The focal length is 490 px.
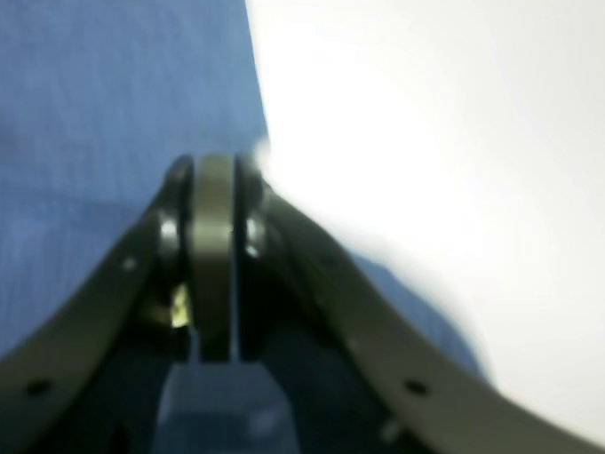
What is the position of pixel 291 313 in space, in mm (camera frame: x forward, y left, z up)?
(82, 2, -14)

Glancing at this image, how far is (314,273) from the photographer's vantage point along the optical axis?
0.261 feet

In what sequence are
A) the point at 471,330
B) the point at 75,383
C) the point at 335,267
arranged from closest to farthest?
the point at 75,383 → the point at 335,267 → the point at 471,330

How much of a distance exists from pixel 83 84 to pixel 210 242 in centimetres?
13.6

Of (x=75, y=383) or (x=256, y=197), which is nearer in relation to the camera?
(x=75, y=383)

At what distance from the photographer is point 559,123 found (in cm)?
19.9

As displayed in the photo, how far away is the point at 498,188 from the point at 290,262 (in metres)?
0.136

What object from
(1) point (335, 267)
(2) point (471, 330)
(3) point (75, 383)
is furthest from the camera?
(2) point (471, 330)

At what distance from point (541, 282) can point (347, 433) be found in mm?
146

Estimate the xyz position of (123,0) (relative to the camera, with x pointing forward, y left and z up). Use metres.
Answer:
(0.200, 0.077, 0.098)

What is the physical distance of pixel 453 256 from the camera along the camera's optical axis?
19.0 centimetres

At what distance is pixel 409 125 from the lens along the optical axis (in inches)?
7.78

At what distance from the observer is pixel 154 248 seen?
84mm

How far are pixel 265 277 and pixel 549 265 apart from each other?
0.141 meters

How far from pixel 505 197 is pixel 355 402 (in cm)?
15.1

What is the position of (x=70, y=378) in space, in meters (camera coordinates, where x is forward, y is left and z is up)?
(0.056, 0.028, -0.018)

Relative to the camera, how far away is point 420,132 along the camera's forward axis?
0.647ft

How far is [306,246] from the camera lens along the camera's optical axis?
0.284 ft

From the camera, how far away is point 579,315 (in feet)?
0.615

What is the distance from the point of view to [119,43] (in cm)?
19.2

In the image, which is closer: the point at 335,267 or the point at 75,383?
the point at 75,383

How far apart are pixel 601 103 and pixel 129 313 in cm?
20.2

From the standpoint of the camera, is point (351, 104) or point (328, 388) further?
point (351, 104)
